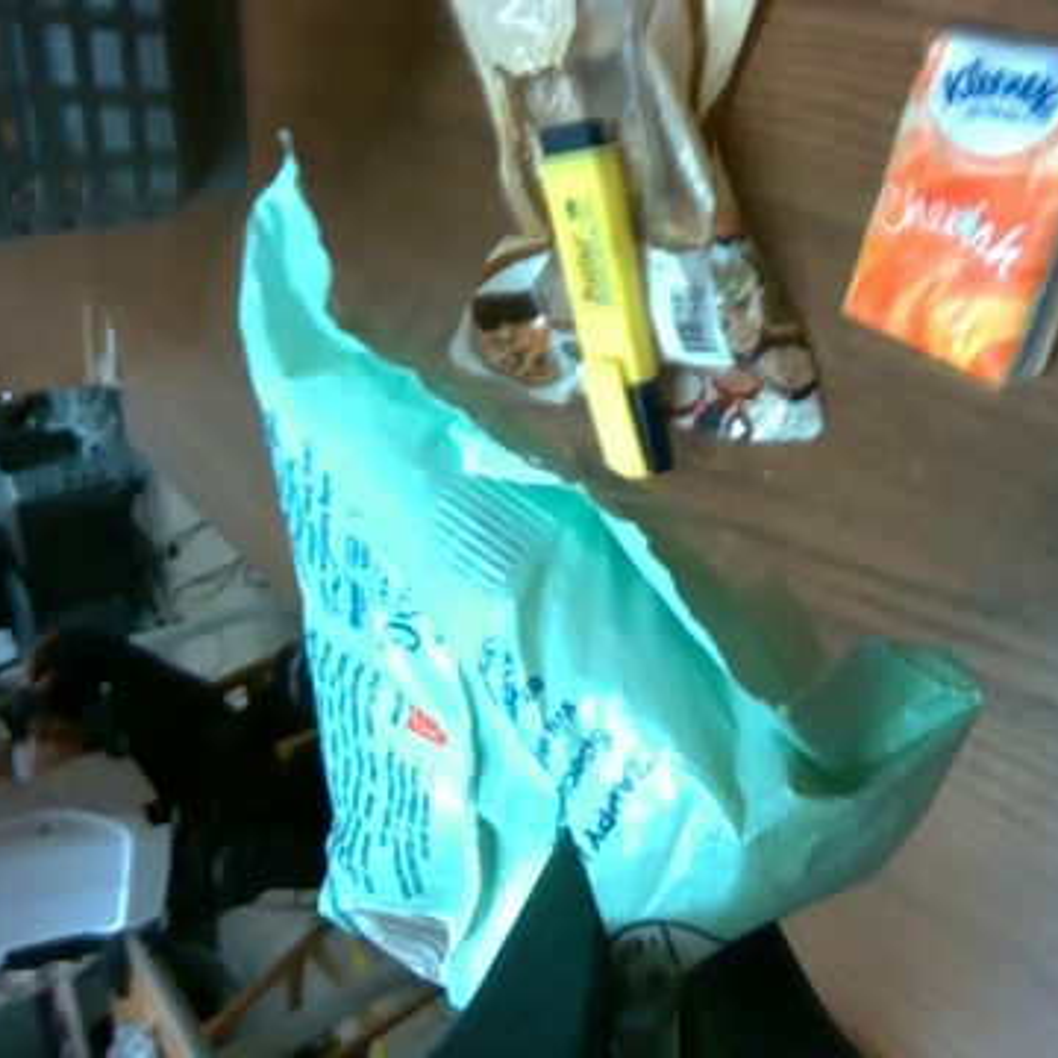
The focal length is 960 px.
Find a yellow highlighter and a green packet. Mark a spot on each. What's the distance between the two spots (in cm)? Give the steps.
Yellow highlighter: at (583, 166), depth ≈ 29.2 cm
Green packet: at (568, 692), depth ≈ 8.2 cm
Offset in the image plane ≈ 12.6 cm
Depth offset = 29.2 - 8.2 = 21.0 cm
Distance = sqrt(offset in the image plane^2 + depth offset^2) = sqrt(12.6^2 + 21.0^2) = 24.5 cm
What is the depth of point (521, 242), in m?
0.348
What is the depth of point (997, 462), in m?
0.268
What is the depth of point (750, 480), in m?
0.336
